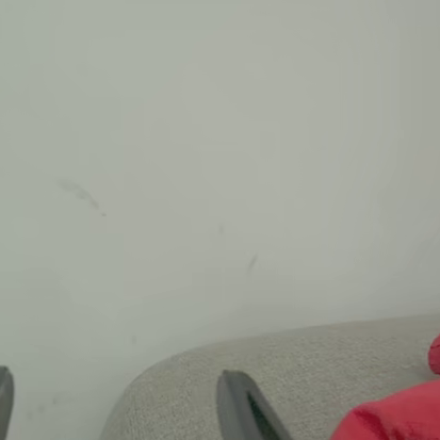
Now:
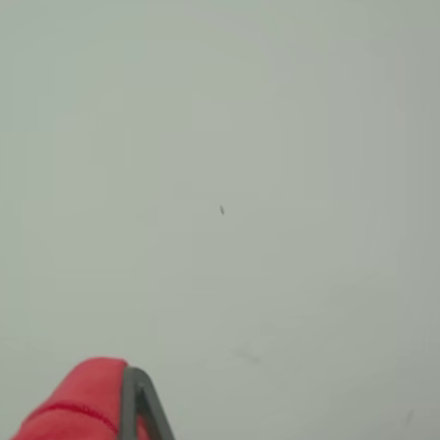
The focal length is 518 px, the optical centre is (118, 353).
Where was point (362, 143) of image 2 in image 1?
out of view
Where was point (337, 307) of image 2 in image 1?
[177, 123]
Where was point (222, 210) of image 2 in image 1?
out of view
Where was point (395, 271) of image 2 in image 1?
[244, 79]
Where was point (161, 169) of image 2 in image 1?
out of view
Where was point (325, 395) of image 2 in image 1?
[162, 236]
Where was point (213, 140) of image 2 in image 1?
out of view
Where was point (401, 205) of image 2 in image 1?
out of view
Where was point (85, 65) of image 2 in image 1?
out of view
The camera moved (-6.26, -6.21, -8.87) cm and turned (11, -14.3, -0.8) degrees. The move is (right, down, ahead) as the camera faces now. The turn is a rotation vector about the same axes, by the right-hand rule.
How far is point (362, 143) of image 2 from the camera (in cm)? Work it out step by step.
In image 1: out of view, so can't triangulate
Depth ≈ 48.2 cm
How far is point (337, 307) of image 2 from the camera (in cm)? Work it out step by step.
In image 1: (177, 123)
Lens distortion: small
Without the rotation = (177, 123) rotated by (-11, 14.3, 0.8) degrees = (309, 226)
Parallax in y = 226 − 307 = -81 px
Pixels from centre = 226 − 353 = -127 px
Depth = (focal length × move down − pixels from centre × move ahead) ÷ parallax = (518 × (-6.21) − (-127) × (-8.87)) ÷ (-81) = (-3216.78 − 1126.49) ÷ (-81) = -4343.27 ÷ (-81) = 53.6 cm
